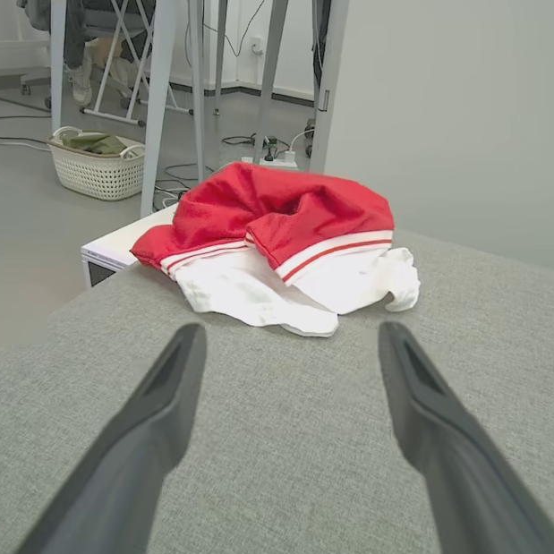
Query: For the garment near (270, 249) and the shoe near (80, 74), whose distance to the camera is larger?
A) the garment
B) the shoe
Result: B
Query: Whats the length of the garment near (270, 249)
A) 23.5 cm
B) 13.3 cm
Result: A
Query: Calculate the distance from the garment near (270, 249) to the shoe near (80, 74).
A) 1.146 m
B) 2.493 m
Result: B
